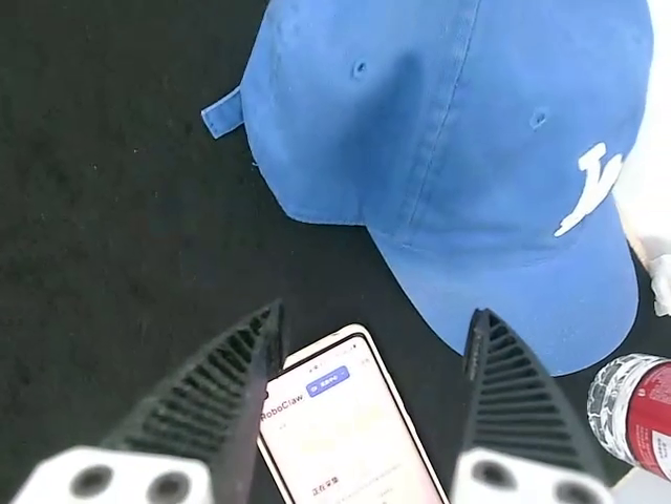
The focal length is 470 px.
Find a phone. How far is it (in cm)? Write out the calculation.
Pixel: (346, 421)
Edge pixels: (272, 474), (406, 410)
Apparent size = √((406 - 272)² + (474 - 410)²) = 148 px
Real size ≈ 7.3 cm
Distance = focal length · real size / apparent size = 470 · 7.3 / 148 = 23.2 cm
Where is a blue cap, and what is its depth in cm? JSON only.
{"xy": [451, 158], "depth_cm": 17.5}
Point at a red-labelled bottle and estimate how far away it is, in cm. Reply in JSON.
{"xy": [634, 403], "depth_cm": 24.2}
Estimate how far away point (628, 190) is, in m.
0.293
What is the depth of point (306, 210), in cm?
21.7
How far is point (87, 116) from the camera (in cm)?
22.9
